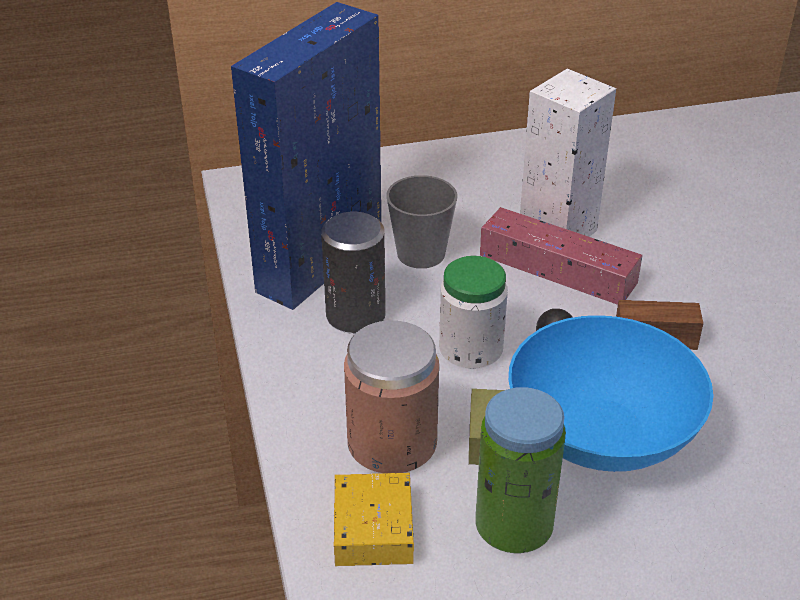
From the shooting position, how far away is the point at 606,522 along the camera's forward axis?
1050 millimetres

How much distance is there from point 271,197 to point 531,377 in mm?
326

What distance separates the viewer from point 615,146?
60.60 inches

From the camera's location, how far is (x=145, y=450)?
2179mm

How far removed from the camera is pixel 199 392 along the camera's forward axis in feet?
7.54

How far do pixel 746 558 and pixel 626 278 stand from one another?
1.164ft

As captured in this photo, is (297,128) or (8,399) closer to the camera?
(297,128)

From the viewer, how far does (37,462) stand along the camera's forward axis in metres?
2.16

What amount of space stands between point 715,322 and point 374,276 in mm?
383

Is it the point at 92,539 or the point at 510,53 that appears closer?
the point at 510,53

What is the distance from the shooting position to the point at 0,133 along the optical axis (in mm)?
3052

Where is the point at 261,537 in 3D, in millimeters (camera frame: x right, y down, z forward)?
(-244, 419, 2020)

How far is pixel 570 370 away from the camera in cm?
117.5

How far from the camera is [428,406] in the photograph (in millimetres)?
1051

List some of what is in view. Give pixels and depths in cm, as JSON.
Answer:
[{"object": "jar", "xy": [473, 312], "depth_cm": 115.0}, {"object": "bowl", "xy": [616, 389], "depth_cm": 117.2}]

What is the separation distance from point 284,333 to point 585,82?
43.5 cm

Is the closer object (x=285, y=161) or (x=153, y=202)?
(x=285, y=161)

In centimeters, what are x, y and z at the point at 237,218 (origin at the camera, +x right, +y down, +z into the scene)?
(-20.1, -10.1, 141.4)
